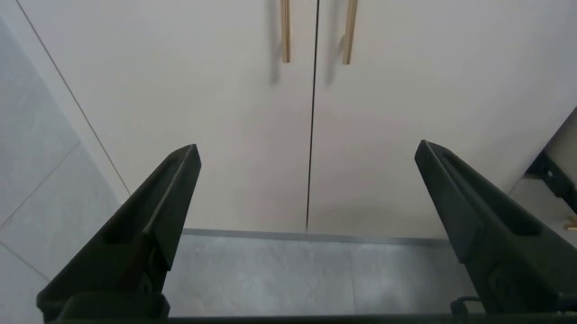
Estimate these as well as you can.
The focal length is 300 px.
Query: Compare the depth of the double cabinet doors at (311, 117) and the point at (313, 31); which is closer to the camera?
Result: The point at (313, 31) is the nearer one.
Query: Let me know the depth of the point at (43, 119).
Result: About 47.0 centimetres.
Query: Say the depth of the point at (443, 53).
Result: It's about 40.3 centimetres away.
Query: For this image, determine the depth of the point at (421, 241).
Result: About 79.4 centimetres.
